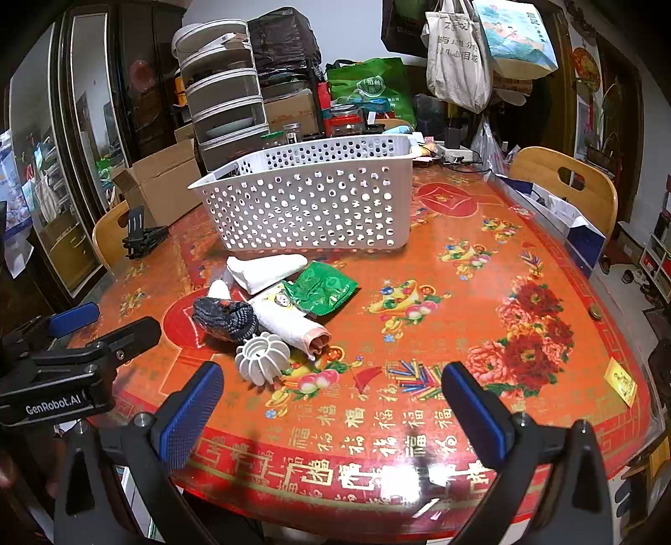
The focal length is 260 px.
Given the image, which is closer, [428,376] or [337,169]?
[428,376]

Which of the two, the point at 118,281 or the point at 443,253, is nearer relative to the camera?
the point at 443,253

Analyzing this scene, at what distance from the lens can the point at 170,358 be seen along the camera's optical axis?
23.6cm

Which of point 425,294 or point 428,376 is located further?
point 425,294

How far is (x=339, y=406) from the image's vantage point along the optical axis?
7.09 inches

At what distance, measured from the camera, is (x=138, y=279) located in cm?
38.4

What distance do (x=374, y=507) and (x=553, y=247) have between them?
39.8 centimetres

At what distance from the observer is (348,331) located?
234 millimetres

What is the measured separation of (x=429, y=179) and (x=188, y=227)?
567 millimetres

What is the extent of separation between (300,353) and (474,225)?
31.7 centimetres

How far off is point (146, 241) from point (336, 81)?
111.1 cm

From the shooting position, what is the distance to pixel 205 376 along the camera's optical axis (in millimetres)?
90

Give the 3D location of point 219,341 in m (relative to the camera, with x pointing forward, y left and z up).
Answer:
(0.247, 0.118, -0.056)

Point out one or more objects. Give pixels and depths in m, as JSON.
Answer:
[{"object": "white folded cloth", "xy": [269, 268], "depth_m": 0.280}, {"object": "white ribbed ball", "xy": [262, 359], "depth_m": 0.183}, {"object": "white perforated basket", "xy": [310, 210], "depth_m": 0.282}, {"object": "white roll", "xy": [289, 323], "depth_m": 0.205}, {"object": "green packet", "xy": [323, 287], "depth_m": 0.266}]

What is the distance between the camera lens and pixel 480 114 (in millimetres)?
683

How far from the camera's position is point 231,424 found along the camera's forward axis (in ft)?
0.575

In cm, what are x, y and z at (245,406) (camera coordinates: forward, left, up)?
(18.8, 7.2, -9.8)

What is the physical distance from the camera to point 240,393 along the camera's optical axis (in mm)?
198
